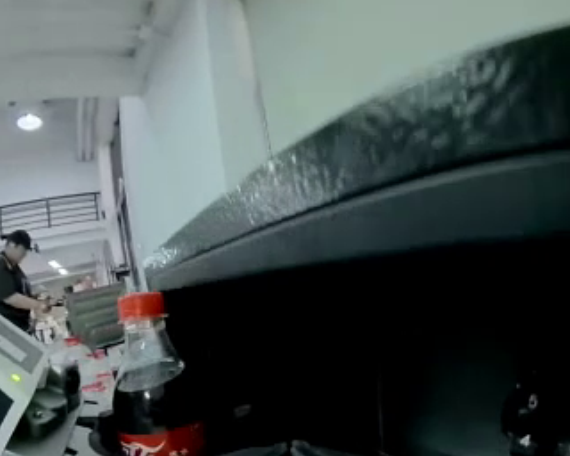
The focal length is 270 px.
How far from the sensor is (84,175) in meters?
5.51

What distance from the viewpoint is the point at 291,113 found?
106.1 cm

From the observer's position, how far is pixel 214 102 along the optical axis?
1.10m

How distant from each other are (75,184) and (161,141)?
17.555 ft

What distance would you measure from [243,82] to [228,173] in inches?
17.82

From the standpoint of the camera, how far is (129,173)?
2.68 metres

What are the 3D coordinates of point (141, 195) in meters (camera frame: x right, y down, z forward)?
(-1.225, -0.328, 2.252)

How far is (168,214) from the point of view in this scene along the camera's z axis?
1.67 meters

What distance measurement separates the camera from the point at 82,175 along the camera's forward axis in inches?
215.95

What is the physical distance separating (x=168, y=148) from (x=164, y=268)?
5.177 feet

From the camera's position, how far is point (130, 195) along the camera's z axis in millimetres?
2668

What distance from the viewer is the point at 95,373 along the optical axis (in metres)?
1.18

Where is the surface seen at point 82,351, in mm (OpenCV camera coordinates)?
(-1367, 730, 1421)

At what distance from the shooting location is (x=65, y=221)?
17.038 feet

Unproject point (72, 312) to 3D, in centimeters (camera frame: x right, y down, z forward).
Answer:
(-155.6, 51.3, 160.6)
